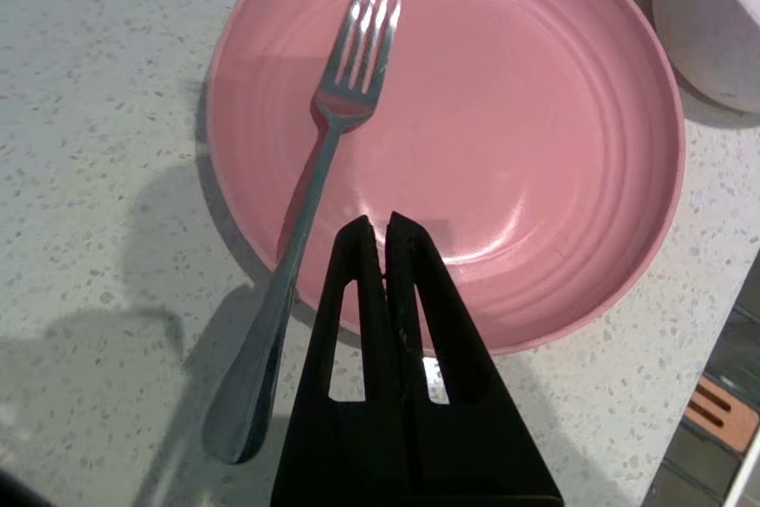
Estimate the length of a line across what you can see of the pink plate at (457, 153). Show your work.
Real size ≈ 17.9 cm
Endpoints: (210, 153), (684, 153)
Size in pixels = 684 − 210 = 474 px
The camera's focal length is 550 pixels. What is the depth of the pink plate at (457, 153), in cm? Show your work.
Depth = focal length × real size / size in pixels = 550 × 17.9 / 474 = 20.8 cm
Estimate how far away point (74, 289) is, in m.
0.210
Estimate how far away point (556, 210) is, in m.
0.221
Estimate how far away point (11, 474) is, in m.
0.197
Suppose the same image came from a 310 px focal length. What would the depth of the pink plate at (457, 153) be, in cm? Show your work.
Depth = focal length × real size / size in pixels = 310 × 17.9 / 474 = 11.7 cm
